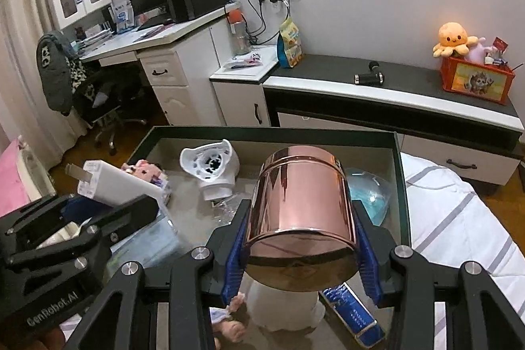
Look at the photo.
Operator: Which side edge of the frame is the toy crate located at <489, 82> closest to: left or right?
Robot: Right.
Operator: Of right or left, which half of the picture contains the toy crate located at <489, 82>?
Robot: Right.
